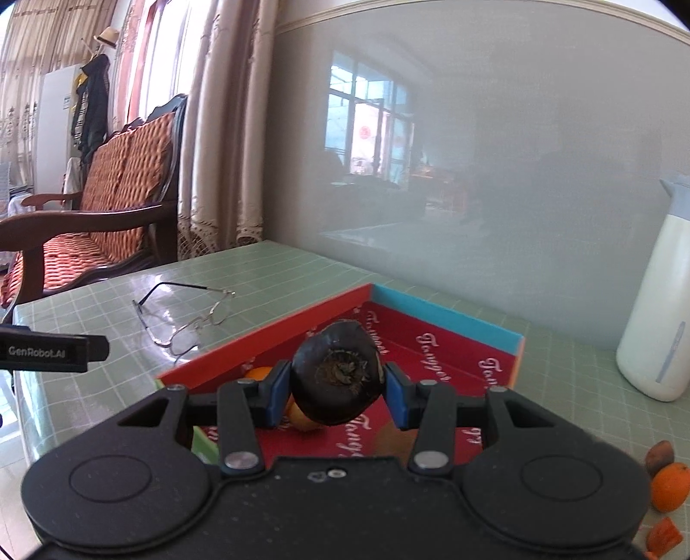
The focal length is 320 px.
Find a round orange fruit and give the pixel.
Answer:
(670, 487)

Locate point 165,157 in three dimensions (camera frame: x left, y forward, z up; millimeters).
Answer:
(466, 721, 367)

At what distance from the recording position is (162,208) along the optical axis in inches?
27.61

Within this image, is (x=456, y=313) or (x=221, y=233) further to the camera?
(x=221, y=233)

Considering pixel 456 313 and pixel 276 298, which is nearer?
pixel 456 313

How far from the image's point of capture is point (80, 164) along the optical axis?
1.505m

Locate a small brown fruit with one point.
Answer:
(660,457)

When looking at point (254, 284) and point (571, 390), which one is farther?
point (254, 284)

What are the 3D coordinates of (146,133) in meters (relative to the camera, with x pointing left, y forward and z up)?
(0.631, 0.825, 0.527)

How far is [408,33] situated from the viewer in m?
0.422

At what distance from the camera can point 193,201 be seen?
0.637 meters

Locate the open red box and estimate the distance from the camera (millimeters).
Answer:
(431, 345), 305 millimeters

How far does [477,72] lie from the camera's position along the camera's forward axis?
0.381 m

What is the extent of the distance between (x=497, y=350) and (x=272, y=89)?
2.366ft

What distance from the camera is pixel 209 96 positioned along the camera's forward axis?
0.553m

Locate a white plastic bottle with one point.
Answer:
[655, 310]

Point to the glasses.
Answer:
(186, 319)

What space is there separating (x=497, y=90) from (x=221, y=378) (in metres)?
0.516

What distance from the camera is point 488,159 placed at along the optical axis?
418 millimetres

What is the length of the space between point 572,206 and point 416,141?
0.272 meters

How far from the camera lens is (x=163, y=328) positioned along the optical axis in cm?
30.9

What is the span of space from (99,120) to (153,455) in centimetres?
226.7
